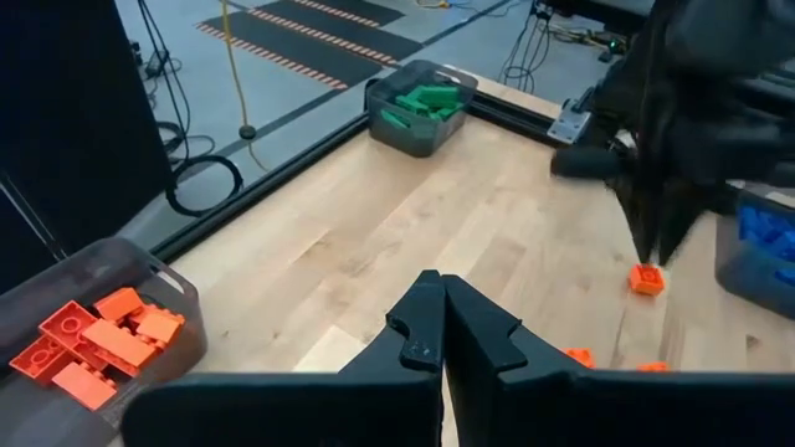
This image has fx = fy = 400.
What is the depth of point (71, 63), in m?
1.24
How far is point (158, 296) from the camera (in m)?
0.44
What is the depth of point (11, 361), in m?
0.36
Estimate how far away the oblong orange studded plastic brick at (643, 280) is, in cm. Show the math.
Real size: about 4.2 cm
Edges: (629, 280), (663, 280)
Apparent size = 663 - 629 = 34 px
Distance from the camera = focal length * real size / apparent size = 400 * 4.2 / 34 = 49.4 cm
